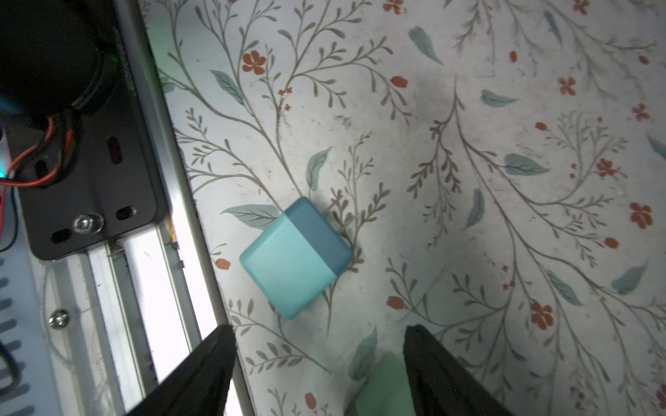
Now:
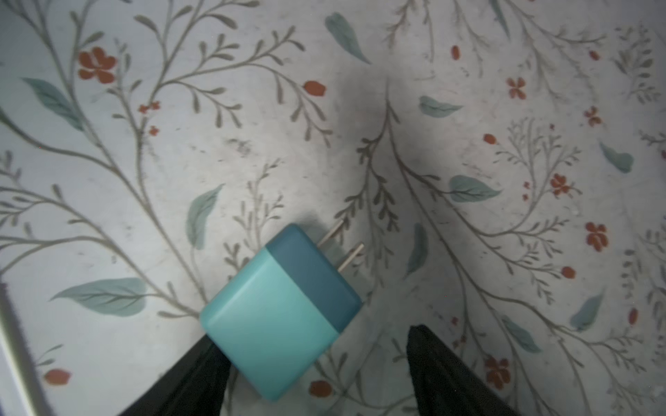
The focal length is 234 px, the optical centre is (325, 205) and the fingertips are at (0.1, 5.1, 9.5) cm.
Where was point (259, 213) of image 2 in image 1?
[356, 169]
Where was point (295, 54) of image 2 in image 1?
[386, 56]
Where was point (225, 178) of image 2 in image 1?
[333, 142]
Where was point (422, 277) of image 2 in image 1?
[479, 230]
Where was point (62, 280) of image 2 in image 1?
[228, 201]
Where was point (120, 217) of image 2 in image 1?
[264, 163]
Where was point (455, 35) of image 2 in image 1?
[513, 43]
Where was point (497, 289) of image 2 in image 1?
[544, 248]
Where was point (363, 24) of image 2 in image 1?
[438, 35]
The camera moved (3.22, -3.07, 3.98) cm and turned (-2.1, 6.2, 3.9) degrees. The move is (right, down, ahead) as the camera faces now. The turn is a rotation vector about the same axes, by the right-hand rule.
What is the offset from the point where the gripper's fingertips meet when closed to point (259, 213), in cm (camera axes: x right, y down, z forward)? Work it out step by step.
In image 1: (356, 169)
Lens distortion: small
With the camera's turn undone = (356, 169) rotated by (2.1, -6.2, -3.9) degrees = (328, 159)
Parallax in x = 328 - 259 = 69 px
Pixels from centre = 328 - 325 = 3 px
Depth = (focal length × move right - pixels from centre × move ahead) / parallax = (234 × 3.22 - 3 × 3.98) / 69 = (753.48 - 11.94) / 69 = 741.54 / 69 = 10.7 cm
Right of the camera = (x - centre x) × depth / focal length = (259 - 325) × 10.7 / 234 = -3.0 cm
Down from the camera = (y - centre y) × depth / focal length = (213 - 205) × 10.7 / 234 = 0.4 cm
Offset = (right, down, depth) - fingertips = (-3.0, 0.4, 10.7) - (0.1, 5.1, 9.5) = (-3.1, -4.7, 1.2) cm
Is that point where the fingertips would close? no
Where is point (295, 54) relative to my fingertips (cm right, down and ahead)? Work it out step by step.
In image 1: (386, 56)
Lens distortion: small
With the camera's turn undone = (386, 56) rotated by (2.1, -6.2, -3.9) degrees = (350, 44)
Parallax in x = 350 - 295 = 55 px
Pixels from centre = 350 - 325 = 25 px
Depth = (focal length × move right - pixels from centre × move ahead) / parallax = (234 × 3.22 - 25 × 3.98) / 55 = (753.48 - 99.5) / 55 = 653.98 / 55 = 11.9 cm
Right of the camera ≈ -1.5 cm
Down from the camera ≈ -7.2 cm
Offset = (right, down, depth) - fingertips = (-1.5, -7.2, 11.9) - (0.1, 5.1, 9.5) = (-1.6, -12.3, 2.4) cm
Is that point where the fingertips would close? no
